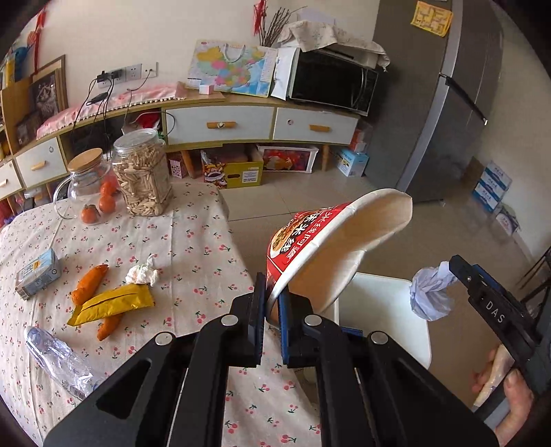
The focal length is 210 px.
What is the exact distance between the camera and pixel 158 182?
0.338m

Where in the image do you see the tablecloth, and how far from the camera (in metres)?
[193,248], 0.331 metres

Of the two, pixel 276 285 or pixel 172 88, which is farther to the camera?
pixel 172 88

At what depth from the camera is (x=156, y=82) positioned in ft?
2.506

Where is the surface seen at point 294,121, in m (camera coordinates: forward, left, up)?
(0.909, -0.109, 0.500)

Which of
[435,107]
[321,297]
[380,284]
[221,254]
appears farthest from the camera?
[435,107]

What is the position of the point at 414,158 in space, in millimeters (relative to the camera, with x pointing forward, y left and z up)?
(873, -736, 358)

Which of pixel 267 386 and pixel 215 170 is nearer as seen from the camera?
pixel 267 386

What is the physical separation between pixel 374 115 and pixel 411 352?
122.7cm

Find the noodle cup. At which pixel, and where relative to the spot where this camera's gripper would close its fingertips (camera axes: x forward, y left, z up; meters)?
[331, 248], offset (0.001, -0.038, 0.022)

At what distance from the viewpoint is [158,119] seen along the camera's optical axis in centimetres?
74.8

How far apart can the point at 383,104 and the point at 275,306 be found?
51.27 inches

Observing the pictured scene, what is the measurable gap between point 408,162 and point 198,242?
3.569 ft

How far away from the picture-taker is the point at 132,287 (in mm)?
241

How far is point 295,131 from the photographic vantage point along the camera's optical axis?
0.952 meters

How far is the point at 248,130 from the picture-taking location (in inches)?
34.70

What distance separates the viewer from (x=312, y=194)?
1043 millimetres

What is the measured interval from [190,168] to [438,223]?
1.509 m

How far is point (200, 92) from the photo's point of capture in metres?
0.772
